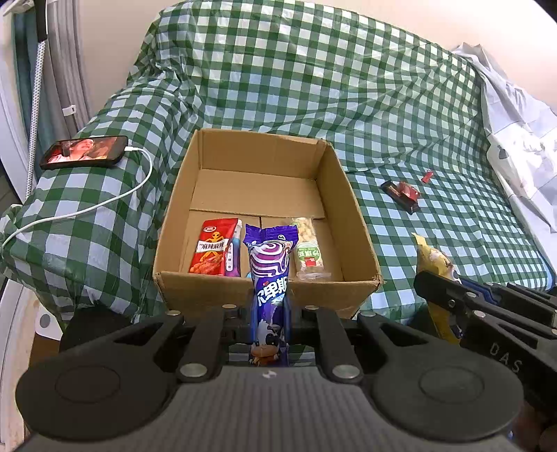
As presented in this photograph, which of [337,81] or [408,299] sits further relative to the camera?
[337,81]

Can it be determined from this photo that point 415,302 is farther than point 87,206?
Yes

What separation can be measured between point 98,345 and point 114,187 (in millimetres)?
341

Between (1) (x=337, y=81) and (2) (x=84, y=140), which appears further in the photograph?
(1) (x=337, y=81)

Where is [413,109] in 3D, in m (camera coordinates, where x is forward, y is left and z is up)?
(0.711, -0.482, 0.417)

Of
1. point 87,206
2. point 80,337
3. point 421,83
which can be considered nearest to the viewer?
point 80,337

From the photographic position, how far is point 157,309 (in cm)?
36.0

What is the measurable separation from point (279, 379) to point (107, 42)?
1125 mm

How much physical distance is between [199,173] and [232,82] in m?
0.34

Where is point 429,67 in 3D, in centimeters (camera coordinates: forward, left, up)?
(64.0, -55.2, 57.4)

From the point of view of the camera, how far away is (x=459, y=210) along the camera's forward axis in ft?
2.10

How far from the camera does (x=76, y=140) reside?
339 mm

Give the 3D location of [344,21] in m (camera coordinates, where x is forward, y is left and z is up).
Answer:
(0.568, -0.222, 0.640)

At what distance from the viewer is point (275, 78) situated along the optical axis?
0.66 m

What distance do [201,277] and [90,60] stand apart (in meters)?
1.04

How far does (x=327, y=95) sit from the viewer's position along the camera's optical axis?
69.3 cm

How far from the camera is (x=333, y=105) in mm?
676

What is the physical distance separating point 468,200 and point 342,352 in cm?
90.2

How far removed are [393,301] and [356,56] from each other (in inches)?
27.58

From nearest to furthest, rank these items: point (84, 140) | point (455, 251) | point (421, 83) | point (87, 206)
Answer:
point (87, 206)
point (84, 140)
point (455, 251)
point (421, 83)

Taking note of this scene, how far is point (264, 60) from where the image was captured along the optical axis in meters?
0.63

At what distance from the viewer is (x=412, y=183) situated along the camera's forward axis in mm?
683

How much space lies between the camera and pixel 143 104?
48.1cm
